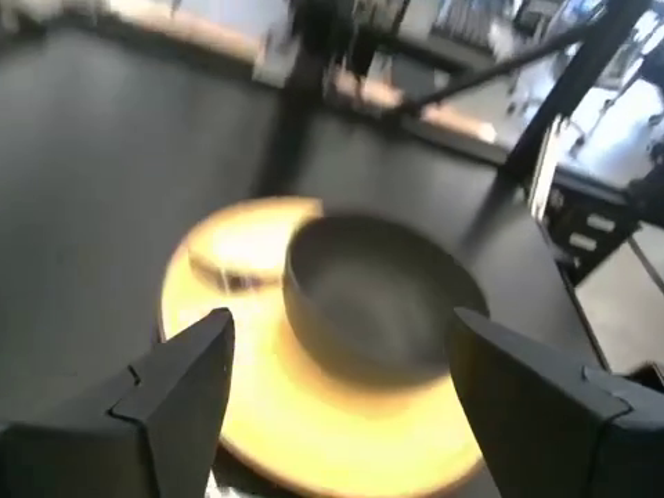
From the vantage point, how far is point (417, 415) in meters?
0.313

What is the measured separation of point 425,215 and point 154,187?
1.013ft

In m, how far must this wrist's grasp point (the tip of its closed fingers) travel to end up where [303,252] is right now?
0.224

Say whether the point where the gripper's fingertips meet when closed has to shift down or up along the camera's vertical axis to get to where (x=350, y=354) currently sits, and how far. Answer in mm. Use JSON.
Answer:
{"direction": "down", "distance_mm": 42}

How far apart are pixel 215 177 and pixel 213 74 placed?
0.839ft

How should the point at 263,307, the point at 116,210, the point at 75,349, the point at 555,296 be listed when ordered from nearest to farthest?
the point at 75,349 < the point at 263,307 < the point at 116,210 < the point at 555,296

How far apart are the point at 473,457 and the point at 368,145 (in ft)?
1.434

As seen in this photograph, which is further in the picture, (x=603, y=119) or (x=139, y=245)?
(x=603, y=119)

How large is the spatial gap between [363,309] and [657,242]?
10.361 feet

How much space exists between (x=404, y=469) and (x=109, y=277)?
0.817 feet

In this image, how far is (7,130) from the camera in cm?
40.9

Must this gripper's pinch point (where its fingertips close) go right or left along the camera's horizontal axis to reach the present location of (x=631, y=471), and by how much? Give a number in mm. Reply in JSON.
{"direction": "right", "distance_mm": 34}

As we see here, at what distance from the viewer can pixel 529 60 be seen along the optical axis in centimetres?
64.1

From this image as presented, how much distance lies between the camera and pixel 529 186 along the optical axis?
690 mm

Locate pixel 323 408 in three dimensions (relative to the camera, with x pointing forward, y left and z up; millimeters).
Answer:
(294, 6, -105)

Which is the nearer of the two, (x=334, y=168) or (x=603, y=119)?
(x=334, y=168)

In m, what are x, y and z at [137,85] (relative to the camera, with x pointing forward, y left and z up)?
(0.548, 0.245, 0.207)

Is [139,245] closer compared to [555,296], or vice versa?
[139,245]

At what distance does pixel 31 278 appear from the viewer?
307mm

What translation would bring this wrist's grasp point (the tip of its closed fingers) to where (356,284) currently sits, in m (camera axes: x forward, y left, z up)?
(0.261, -0.016, -0.009)

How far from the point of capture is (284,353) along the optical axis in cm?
31.9

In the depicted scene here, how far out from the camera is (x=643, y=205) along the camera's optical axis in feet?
2.497

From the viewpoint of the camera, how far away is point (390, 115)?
705 mm

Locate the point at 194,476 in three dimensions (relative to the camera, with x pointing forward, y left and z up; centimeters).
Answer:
(7.7, 2.4, -4.0)

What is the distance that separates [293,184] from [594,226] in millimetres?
554

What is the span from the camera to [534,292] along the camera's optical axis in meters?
0.502

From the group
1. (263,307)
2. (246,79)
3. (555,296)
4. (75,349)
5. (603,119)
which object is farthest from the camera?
(603,119)
